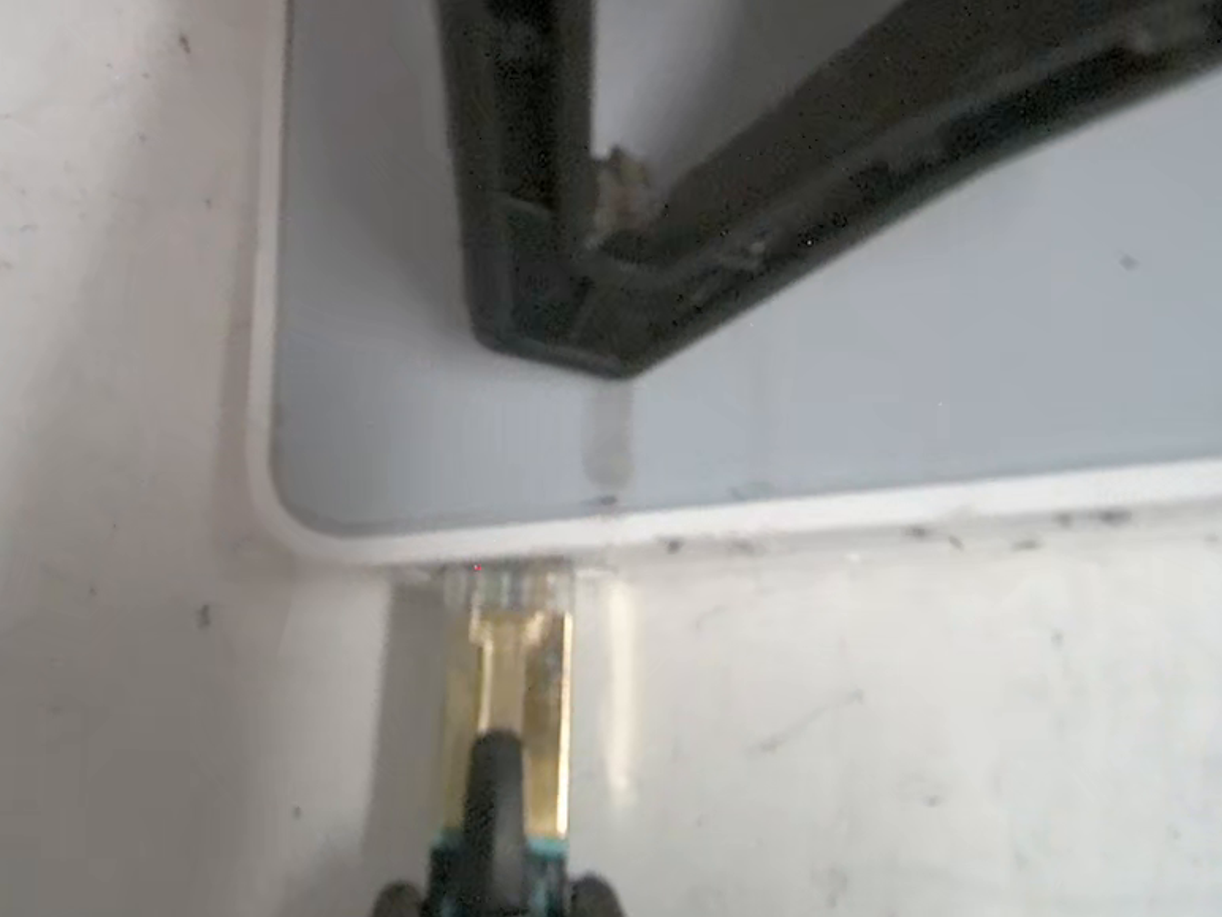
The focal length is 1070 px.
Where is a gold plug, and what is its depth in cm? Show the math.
Position in the image: (510, 605)
Opposite edges: (445, 700), (568, 702)
Size in pixels = sqrt((568 - 445)^2 + (702 - 700)^2) = 123 px
Real size ≈ 1.1 cm
Distance from the camera = focal length * real size / size in pixels = 1070 * 1.1 / 123 = 9.6 cm
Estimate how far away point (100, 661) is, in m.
0.128
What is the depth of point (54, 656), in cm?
13.0
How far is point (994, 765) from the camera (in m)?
0.095
